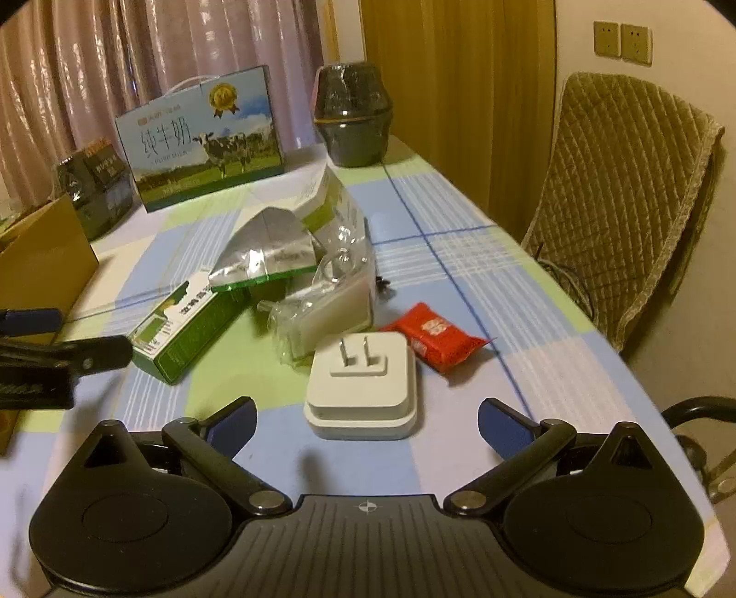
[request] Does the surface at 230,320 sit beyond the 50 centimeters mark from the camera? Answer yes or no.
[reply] no
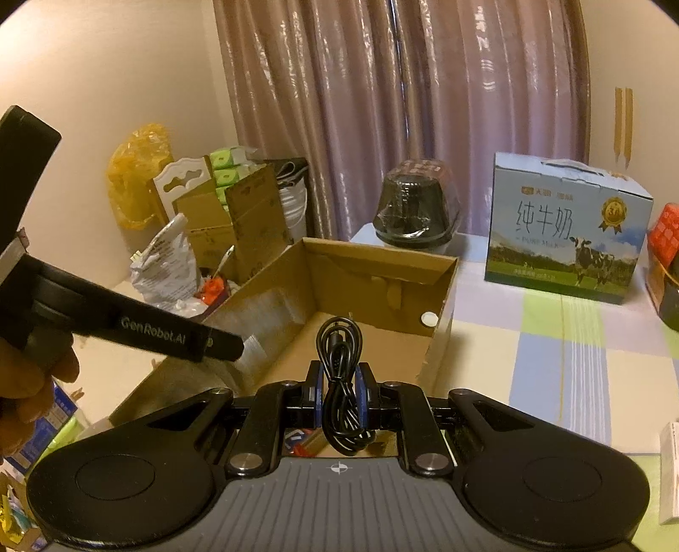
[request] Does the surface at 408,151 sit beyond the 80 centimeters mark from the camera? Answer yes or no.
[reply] yes
